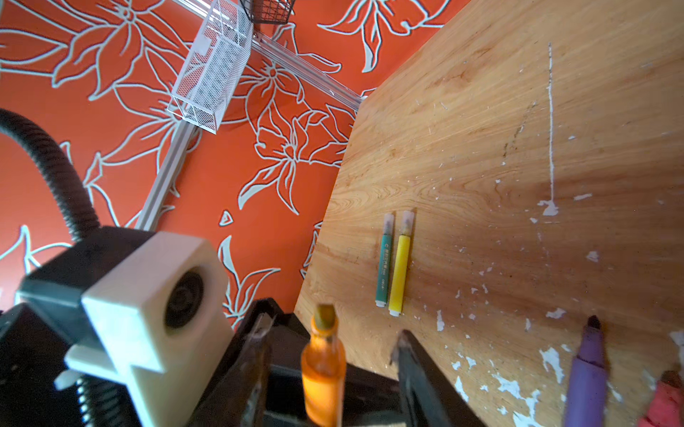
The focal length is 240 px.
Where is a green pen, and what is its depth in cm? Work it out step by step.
Location: (385, 246)
Opposite edges: (380, 306), (389, 213)
Apparent span = √((389 - 380)² + (306 - 213)²) = 93 px
True span ≈ 13.7 cm
Distance = focal length × true span / apparent span = 240 × 13.7 / 93 = 35.4 cm
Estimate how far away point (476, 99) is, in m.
0.315
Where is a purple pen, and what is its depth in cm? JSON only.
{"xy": [585, 402], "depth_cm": 13.6}
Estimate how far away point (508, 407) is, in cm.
17.6
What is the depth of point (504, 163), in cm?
24.7
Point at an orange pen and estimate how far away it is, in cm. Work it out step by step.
Location: (324, 359)
Opposite edges: (301, 365), (346, 365)
Apparent span = 346 - 301 = 45 px
True span ≈ 1.5 cm
Distance = focal length × true span / apparent span = 240 × 1.5 / 45 = 8.0 cm
